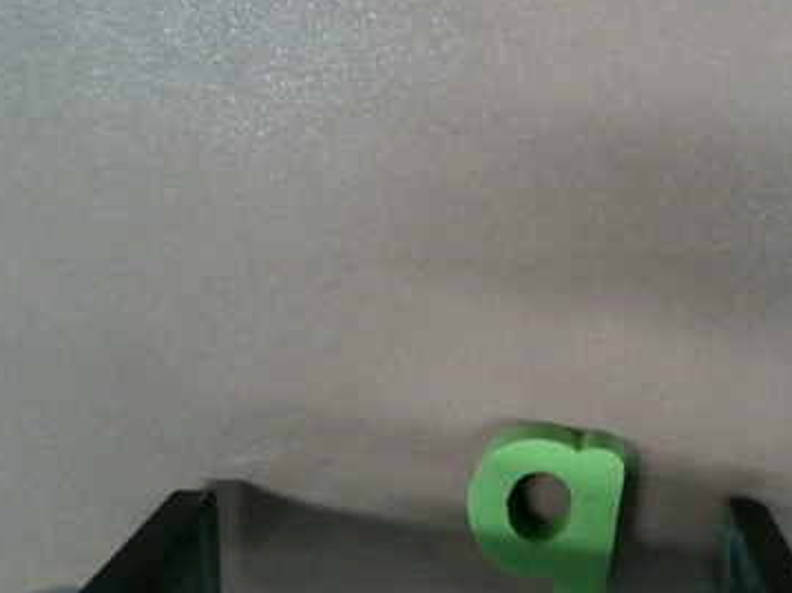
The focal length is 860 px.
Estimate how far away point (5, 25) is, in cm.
14.0
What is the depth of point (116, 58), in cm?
14.0
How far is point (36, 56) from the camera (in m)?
0.141
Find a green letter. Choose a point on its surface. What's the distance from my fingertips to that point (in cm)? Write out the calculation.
Where the fingertips would meet: pixel (470, 539), depth ~ 16.4 cm
Green letter: pixel (565, 549), depth ~ 13.8 cm
Forward = object depth - fingertip depth = 13.8 - 16.4 = -2.6 cm
Right of the fingertips ~ 1.7 cm
Down from the fingertips ~ -0.8 cm
Total distance = sqrt(forward**2 + right**2 + down**2) = sqrt((-2.6)**2 + 1.7**2 + (-0.8)**2) = 3.2 cm
